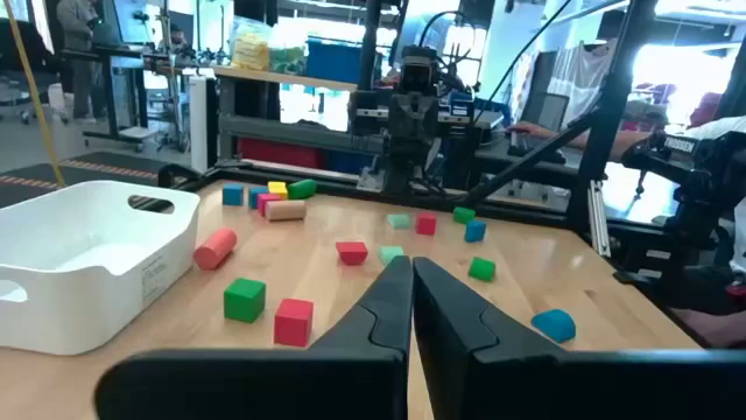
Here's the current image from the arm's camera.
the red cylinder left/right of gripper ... Left.
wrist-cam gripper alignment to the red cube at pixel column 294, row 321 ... 84 mm left; 150 mm down.
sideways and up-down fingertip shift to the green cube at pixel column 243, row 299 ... 137 mm left; 144 mm down.
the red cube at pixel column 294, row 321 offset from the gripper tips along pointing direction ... 188 mm.
